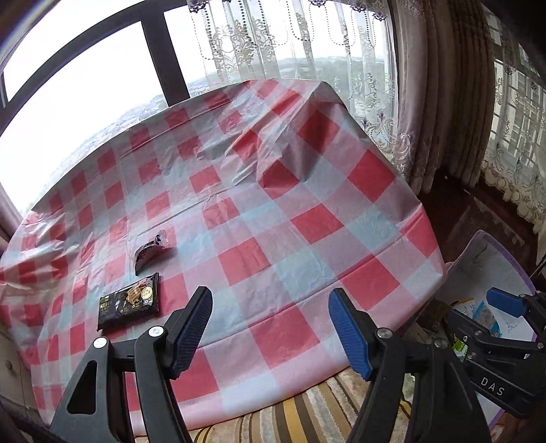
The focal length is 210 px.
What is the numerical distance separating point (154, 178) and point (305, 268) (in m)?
0.387

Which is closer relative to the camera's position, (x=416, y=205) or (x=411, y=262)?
(x=411, y=262)

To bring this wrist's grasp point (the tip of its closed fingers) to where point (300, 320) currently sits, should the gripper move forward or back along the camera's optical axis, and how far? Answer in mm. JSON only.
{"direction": "forward", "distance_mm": 71}

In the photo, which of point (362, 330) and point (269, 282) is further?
point (269, 282)

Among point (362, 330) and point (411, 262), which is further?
point (411, 262)

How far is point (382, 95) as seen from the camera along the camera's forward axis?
76.5cm

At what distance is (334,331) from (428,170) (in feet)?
3.801

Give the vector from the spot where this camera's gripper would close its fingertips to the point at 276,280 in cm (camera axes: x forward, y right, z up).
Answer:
(10.9, 0.9, -1.7)

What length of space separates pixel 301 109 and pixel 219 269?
0.883ft

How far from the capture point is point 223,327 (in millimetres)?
211

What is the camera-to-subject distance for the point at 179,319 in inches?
3.23

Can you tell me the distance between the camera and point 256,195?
0.350 meters

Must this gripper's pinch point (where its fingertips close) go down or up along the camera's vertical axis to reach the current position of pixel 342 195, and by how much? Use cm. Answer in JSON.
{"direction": "up", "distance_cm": 9.4}

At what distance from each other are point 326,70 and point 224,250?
805 millimetres

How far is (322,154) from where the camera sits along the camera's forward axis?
0.305 meters

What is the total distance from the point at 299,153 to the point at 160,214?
0.281 meters

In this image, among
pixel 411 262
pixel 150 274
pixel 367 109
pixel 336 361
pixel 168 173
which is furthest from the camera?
pixel 367 109

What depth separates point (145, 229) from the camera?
1.156 ft

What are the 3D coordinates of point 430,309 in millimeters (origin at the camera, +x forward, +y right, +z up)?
(269, 279, -128)

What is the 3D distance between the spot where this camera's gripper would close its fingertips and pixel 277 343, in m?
0.095

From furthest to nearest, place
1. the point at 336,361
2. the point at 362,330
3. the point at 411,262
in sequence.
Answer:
1. the point at 411,262
2. the point at 336,361
3. the point at 362,330

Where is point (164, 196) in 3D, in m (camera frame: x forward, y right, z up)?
(0.394, -0.218, 0.082)

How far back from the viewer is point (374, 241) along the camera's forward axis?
0.806 feet

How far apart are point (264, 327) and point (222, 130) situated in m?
0.414

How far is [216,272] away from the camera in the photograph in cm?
26.2

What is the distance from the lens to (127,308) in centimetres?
22.6

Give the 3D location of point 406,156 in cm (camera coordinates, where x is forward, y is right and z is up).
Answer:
(84.7, 69.6, 40.3)
